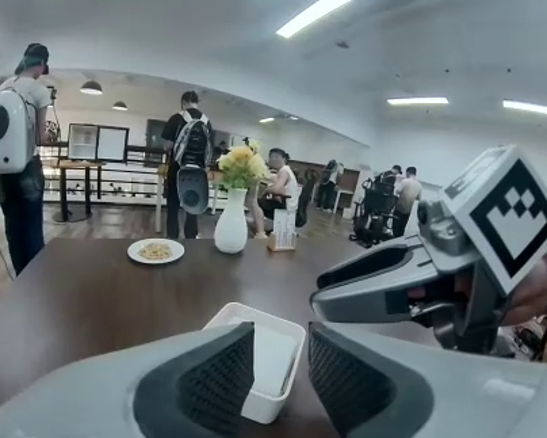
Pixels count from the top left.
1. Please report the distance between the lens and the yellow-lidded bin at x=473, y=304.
yellow-lidded bin not found
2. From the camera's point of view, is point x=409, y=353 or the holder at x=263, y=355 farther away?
the holder at x=263, y=355
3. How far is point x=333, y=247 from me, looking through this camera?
0.851 m
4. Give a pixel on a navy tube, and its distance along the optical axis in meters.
not found
